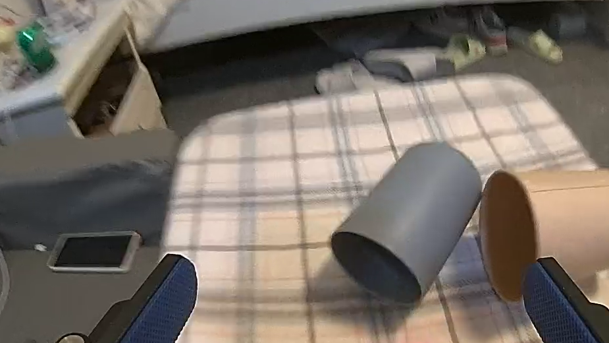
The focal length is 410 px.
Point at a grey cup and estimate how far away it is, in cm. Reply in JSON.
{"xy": [393, 245], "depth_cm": 22.4}
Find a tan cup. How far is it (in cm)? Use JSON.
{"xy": [576, 218], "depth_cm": 21.4}
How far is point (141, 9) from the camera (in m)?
1.032
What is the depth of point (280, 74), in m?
1.418
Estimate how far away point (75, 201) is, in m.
0.504
